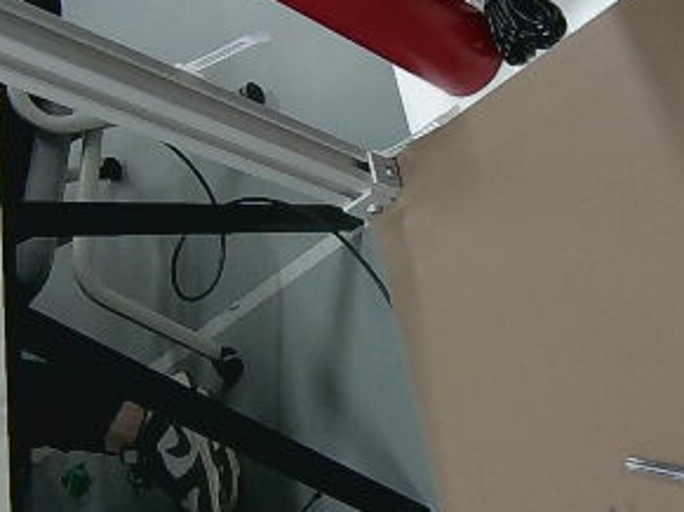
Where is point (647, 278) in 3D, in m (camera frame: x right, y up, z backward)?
(0.164, -0.012, -0.576)

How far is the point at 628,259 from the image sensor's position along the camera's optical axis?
1.928 ft

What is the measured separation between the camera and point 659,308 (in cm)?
56.7

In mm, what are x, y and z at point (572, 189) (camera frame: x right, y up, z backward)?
(134, 39, -629)

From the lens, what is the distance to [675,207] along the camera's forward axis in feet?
1.876

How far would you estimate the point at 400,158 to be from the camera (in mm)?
739

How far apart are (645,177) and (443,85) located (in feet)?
0.674

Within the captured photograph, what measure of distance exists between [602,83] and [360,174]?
0.168 meters

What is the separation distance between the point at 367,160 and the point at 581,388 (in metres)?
0.216

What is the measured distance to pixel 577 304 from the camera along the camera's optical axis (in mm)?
608

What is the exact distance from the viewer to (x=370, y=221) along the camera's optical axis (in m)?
0.744

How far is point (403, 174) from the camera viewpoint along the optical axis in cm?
73.5

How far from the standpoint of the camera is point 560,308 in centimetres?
61.8

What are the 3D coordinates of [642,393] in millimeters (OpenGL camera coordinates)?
(157, -72, -565)

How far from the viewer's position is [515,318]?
64.2 centimetres

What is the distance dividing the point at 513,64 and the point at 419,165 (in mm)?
96
